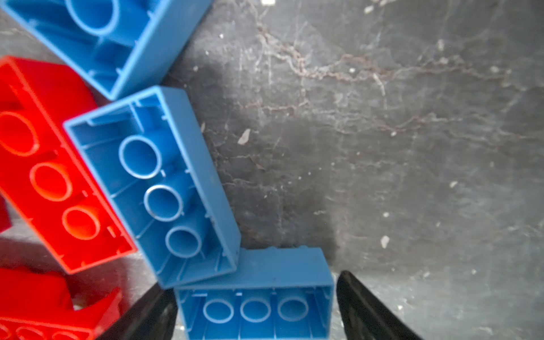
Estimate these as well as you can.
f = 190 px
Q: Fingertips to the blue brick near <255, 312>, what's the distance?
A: 13 mm
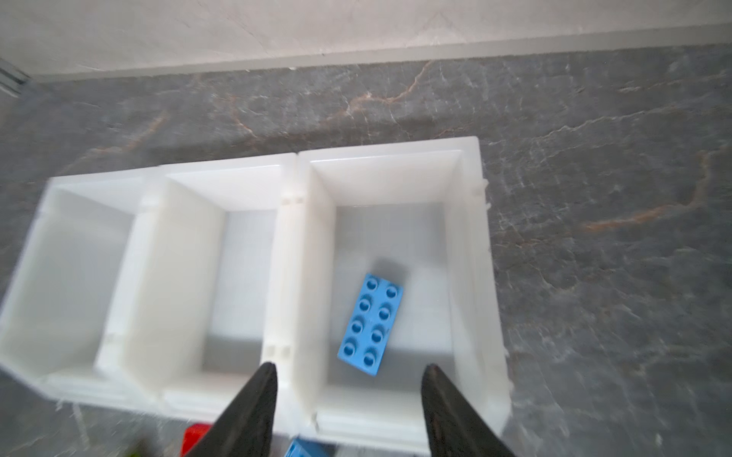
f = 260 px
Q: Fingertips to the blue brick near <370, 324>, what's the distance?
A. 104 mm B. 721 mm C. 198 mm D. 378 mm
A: A.
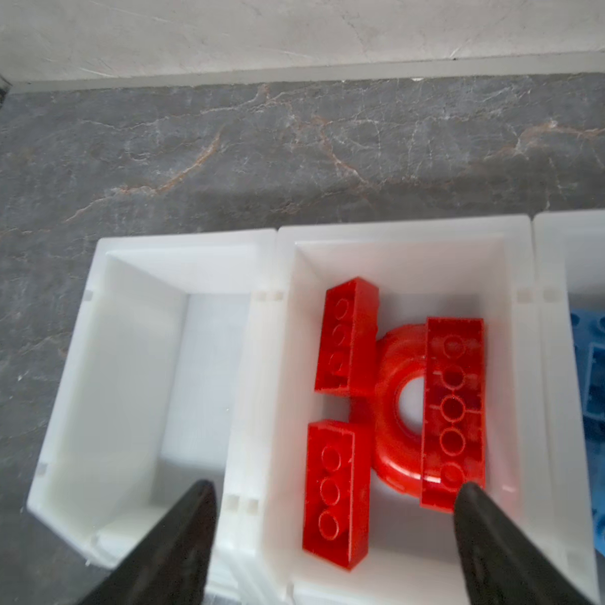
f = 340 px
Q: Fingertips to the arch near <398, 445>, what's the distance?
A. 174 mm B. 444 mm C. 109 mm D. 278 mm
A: C.
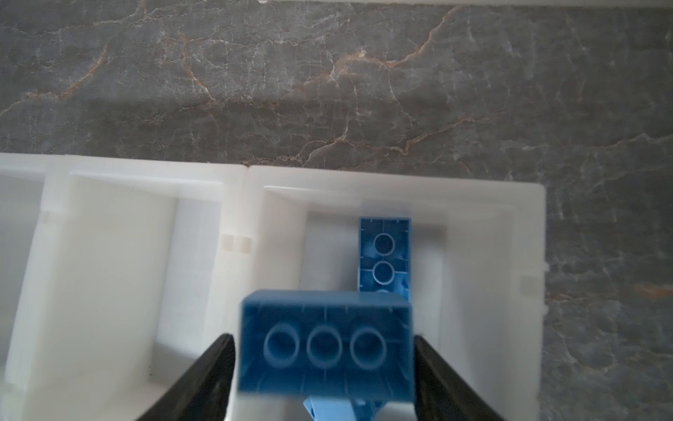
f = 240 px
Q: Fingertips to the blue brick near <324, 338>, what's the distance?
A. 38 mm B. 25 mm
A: B.
